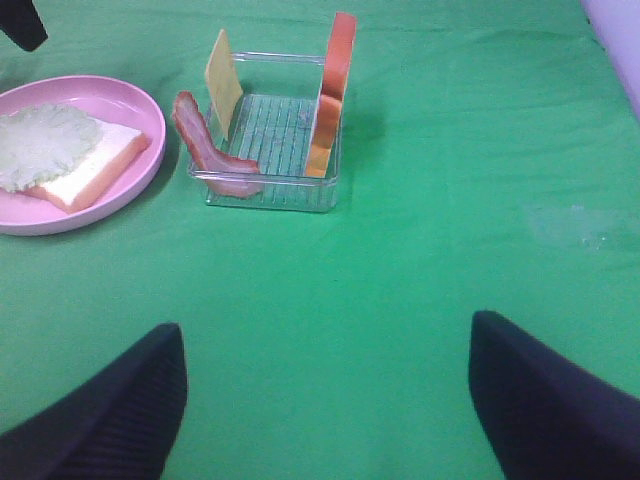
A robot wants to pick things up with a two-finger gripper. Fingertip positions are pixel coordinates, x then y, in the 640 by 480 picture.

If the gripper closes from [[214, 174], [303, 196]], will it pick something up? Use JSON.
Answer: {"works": false, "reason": "too_narrow"}

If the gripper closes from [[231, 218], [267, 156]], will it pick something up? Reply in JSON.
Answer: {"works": true}

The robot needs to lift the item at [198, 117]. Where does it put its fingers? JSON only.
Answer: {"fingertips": [[247, 210], [271, 164]]}

